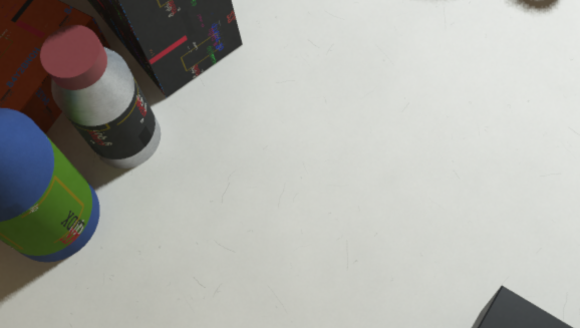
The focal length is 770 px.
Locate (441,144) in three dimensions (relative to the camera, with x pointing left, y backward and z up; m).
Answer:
(-0.089, -0.455, 0.011)

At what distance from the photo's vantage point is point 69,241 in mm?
430

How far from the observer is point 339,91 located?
0.47 metres

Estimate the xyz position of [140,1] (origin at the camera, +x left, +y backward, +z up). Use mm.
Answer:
(77, -390, 84)

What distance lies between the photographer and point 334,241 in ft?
1.44

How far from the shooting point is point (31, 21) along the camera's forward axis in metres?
0.46

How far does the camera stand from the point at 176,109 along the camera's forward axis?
0.48m

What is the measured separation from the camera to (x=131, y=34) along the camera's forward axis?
42.1 cm

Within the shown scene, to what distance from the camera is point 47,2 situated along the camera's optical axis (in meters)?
0.47

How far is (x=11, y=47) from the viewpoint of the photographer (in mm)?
458
